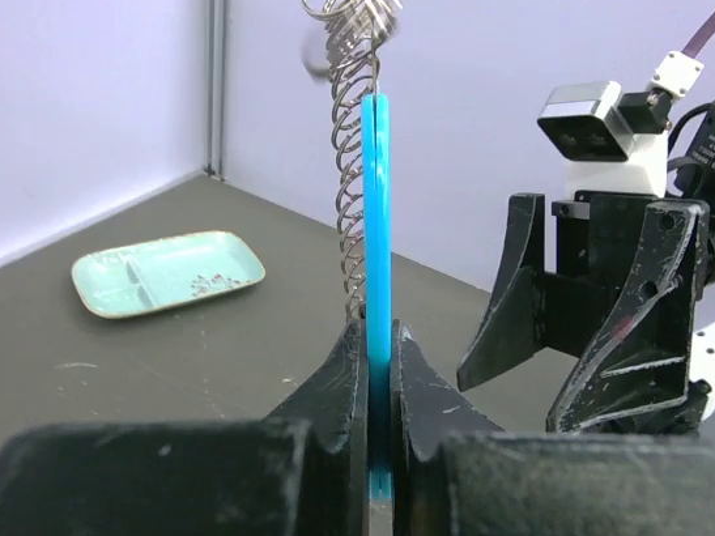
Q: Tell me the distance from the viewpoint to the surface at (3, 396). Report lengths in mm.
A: about 500 millimeters
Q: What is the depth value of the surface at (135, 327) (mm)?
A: about 603 millimeters
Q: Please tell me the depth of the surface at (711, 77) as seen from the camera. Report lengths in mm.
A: about 578 millimeters
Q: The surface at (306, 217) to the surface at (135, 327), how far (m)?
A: about 0.358 meters
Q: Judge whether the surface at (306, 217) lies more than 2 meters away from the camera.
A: no
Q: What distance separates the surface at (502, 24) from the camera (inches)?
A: about 25.9 inches
